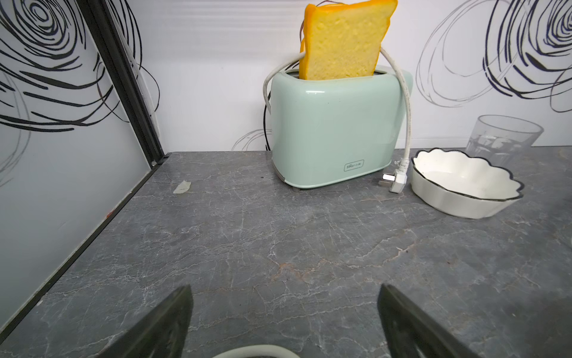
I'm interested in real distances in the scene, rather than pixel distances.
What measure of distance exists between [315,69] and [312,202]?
18.3 cm

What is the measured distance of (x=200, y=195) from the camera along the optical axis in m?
0.348

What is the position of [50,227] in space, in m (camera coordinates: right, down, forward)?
(-0.331, 0.061, 0.283)

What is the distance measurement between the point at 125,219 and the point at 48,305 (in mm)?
119

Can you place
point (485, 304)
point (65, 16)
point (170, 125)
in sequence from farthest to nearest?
point (170, 125), point (65, 16), point (485, 304)

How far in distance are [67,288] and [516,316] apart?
1.559ft

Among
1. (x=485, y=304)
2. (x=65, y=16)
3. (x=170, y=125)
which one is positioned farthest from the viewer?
(x=170, y=125)

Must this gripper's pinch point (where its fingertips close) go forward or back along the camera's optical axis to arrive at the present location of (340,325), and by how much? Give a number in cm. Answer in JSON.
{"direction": "forward", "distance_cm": 9.7}

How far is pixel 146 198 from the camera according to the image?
1.131 feet

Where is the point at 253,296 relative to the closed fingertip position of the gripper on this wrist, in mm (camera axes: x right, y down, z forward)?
(-33, 65, 120)

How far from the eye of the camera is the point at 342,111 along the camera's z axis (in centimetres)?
27.8

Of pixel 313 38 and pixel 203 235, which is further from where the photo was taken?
pixel 203 235

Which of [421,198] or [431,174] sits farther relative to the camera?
[431,174]

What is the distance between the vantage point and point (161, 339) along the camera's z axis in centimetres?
7.2

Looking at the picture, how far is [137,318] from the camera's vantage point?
0.200m

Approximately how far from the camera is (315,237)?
0.274m

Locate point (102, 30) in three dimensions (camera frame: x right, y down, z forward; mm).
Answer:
(-321, -250, 354)

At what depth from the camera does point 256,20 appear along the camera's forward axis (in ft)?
1.260

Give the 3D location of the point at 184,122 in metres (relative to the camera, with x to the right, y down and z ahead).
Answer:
(-0.240, -0.133, 0.483)

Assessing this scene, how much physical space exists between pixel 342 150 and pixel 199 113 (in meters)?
0.346

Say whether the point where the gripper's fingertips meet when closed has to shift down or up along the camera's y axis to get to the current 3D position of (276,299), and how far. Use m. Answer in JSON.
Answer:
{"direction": "down", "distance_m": 0.067}

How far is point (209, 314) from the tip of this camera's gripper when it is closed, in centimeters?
15.1

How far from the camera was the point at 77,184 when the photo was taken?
32.3cm

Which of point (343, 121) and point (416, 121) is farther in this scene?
point (416, 121)

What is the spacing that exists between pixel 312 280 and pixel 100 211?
38.8cm

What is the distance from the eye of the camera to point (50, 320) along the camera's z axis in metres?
0.201

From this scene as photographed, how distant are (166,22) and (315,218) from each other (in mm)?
444
